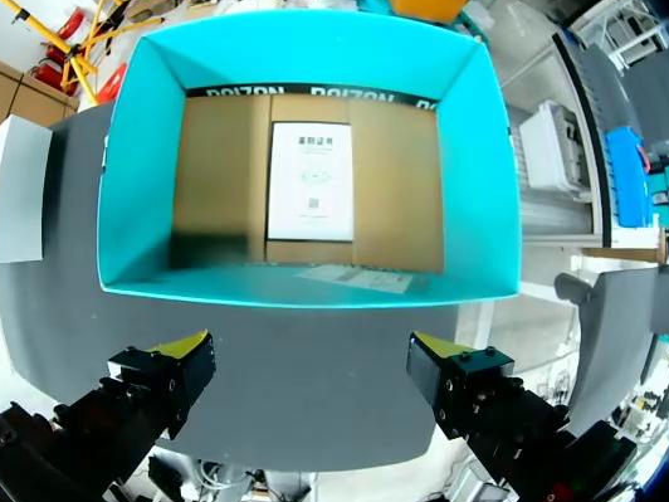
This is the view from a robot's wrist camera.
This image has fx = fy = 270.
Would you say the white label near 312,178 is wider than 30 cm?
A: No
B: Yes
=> A
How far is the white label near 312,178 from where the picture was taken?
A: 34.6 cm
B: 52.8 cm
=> A
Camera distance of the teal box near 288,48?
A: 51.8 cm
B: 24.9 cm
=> B
